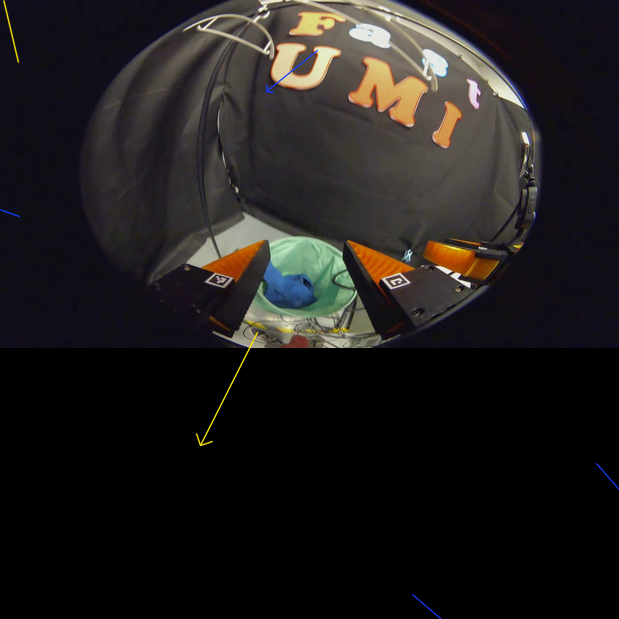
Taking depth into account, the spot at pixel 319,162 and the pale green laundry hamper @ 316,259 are 512 millimeters apart.
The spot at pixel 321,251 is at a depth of 553 millimeters.
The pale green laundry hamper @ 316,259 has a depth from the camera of 560 millimeters.
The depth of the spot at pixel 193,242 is 658 millimeters.
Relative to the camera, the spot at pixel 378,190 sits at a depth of 760 millimeters.
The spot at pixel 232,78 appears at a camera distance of 608 millimeters.
